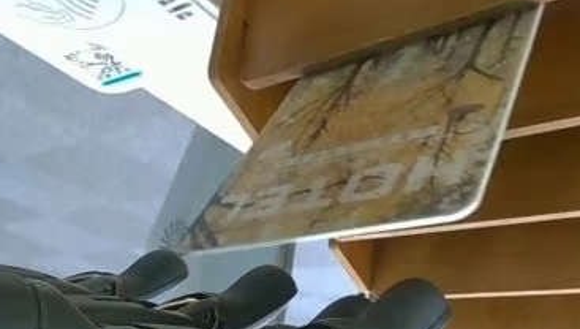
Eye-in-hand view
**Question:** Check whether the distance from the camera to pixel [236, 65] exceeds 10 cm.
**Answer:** Yep

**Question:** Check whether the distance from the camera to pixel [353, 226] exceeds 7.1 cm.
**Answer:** Yep

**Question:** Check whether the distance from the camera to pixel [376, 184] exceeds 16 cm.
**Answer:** Nope

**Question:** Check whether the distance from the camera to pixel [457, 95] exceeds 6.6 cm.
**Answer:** Yep

